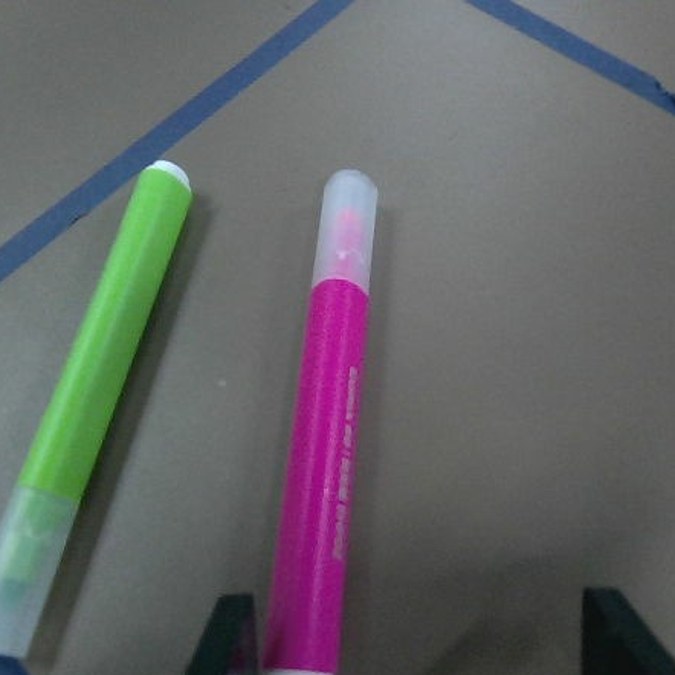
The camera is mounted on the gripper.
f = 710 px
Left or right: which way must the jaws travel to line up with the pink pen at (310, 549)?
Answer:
Left.
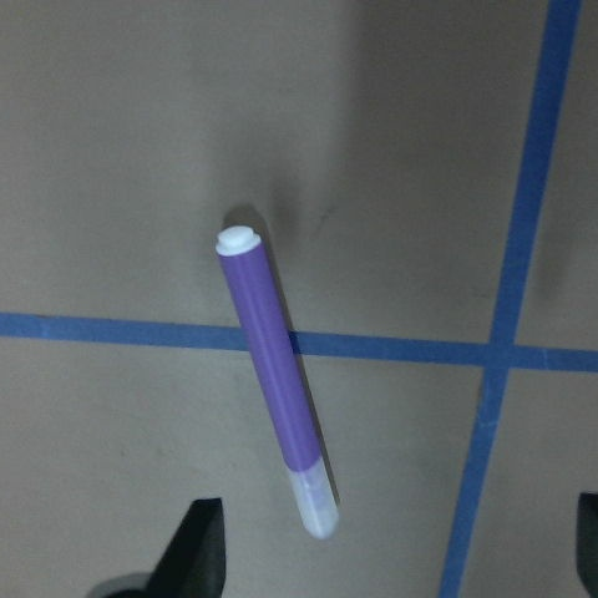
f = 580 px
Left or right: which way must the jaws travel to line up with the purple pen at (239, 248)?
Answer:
Left.
